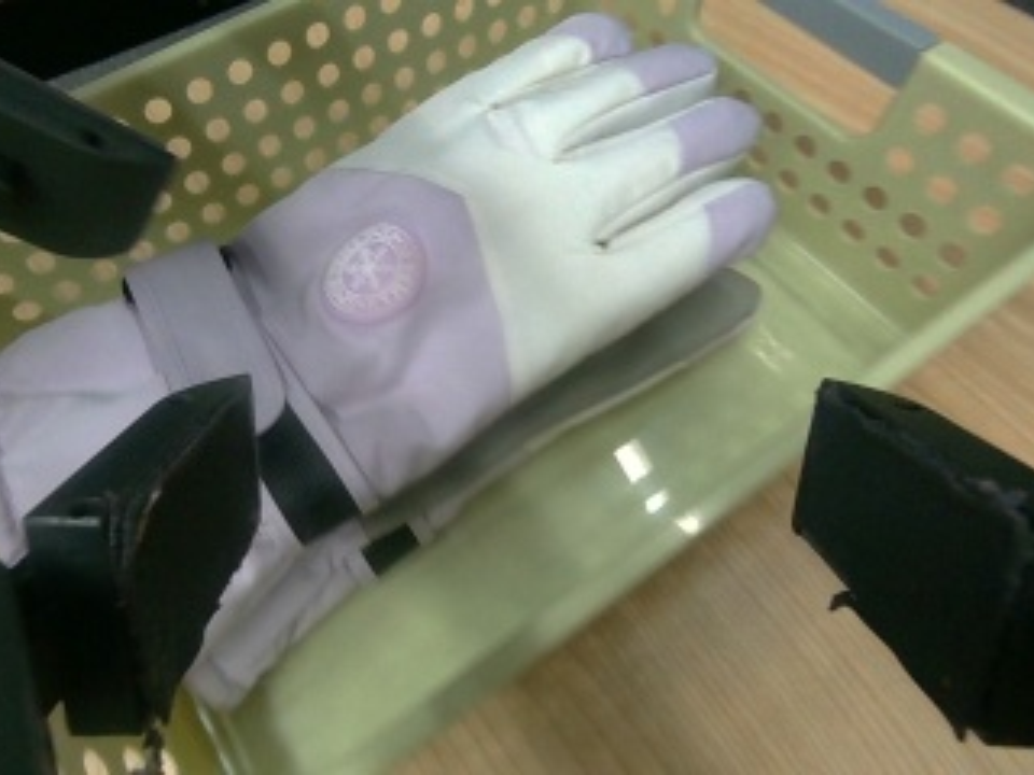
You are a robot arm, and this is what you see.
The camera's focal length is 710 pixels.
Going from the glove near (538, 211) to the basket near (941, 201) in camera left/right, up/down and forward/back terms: 12.6 cm right, 0.9 cm up and 2.1 cm forward.
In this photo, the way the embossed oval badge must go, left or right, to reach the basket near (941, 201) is right.
